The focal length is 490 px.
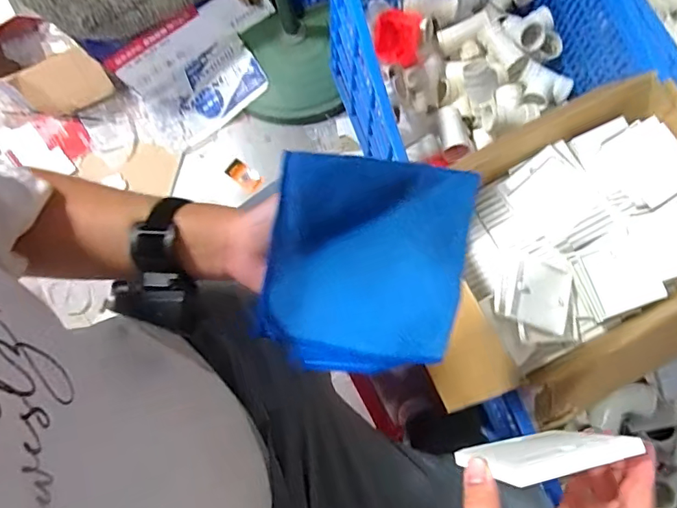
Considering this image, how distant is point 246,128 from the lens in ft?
4.182

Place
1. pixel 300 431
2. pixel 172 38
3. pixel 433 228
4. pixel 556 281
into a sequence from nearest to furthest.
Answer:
pixel 433 228, pixel 300 431, pixel 556 281, pixel 172 38

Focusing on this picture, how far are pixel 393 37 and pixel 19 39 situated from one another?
90.7 centimetres

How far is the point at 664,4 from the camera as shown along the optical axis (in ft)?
3.004

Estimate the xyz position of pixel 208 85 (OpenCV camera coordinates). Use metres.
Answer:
(-0.324, -0.422, 1.252)

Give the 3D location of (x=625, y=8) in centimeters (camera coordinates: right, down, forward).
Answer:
(55.6, -47.5, 91.5)

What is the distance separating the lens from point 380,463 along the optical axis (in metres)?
0.509

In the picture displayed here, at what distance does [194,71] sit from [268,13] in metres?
0.238

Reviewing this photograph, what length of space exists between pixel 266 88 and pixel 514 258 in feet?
2.834

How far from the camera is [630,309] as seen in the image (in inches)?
23.11

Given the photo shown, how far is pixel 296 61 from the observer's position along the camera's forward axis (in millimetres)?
1242

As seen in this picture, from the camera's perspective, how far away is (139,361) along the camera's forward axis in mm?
411

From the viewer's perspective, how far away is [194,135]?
1.251 metres

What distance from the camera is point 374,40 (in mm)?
1024

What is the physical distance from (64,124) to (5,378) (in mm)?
1220

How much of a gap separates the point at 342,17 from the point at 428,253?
0.799m

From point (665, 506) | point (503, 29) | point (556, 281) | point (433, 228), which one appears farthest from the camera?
point (503, 29)

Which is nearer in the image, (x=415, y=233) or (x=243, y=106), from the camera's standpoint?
(x=415, y=233)

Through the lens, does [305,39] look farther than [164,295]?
Yes

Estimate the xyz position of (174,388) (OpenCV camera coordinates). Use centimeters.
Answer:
(-14.0, 11.7, 42.9)

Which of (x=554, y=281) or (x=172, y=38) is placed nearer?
(x=554, y=281)

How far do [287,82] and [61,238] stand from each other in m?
0.970

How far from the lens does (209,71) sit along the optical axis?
4.101ft
